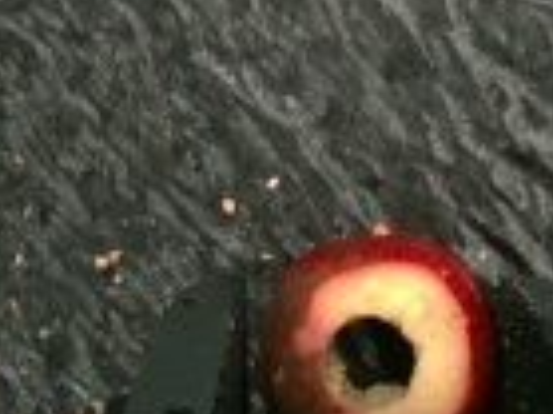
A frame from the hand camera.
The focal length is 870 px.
**In this picture, how far from the camera is the spot at pixel <1, 256>? Report lengths in millimetres. Answer in a sentence.**
The camera sees the spot at pixel <1, 256> at a depth of 118 millimetres.

**Tell me how far into the scene the cored apple slice at pixel <371, 352> sits, measured from the camera. Report lengths in millimetres. Answer in a sentence.**
Seen from the camera, the cored apple slice at pixel <371, 352> lies at a depth of 87 millimetres.

**Give me the depth of the spot at pixel <415, 304>. Report lengths in millimetres. Answer in a sentence.**
The distance from the camera to the spot at pixel <415, 304> is 83 millimetres.

**how far apart the cored apple slice at pixel <371, 352> and the spot at pixel <133, 69>
Report lengths in millimetres. Answer in a sentence.**
The spot at pixel <133, 69> lies at a distance from the cored apple slice at pixel <371, 352> of about 53 millimetres.

**Guess how far the spot at pixel <551, 165> is from the lens. Report lengths in millimetres. Answer in a sentence.**
The camera sees the spot at pixel <551, 165> at a depth of 111 millimetres.

**Give the depth of the spot at pixel <284, 248> relative to the camera. Report lengths in millimetres. Tell me briefly.**
The spot at pixel <284, 248> sits 117 millimetres from the camera.

**Find the distance between the spot at pixel <551, 9> and the camera. Report lengths in millimetres. Answer in a sentence.**
Looking through the camera, the spot at pixel <551, 9> is about 110 millimetres away.

